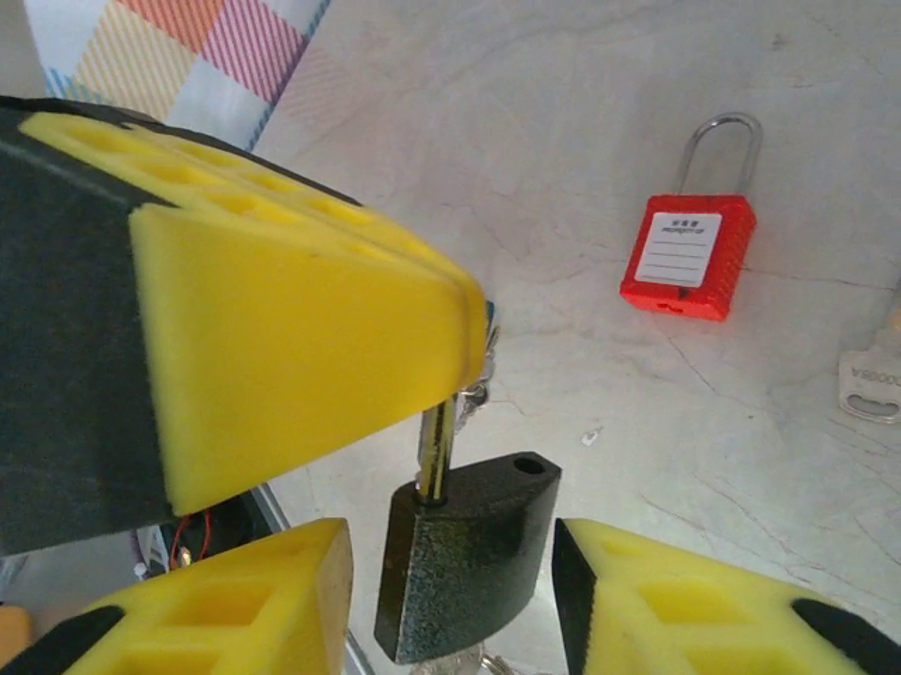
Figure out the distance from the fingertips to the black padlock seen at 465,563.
0.8cm
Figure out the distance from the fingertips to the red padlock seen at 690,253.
16.6cm
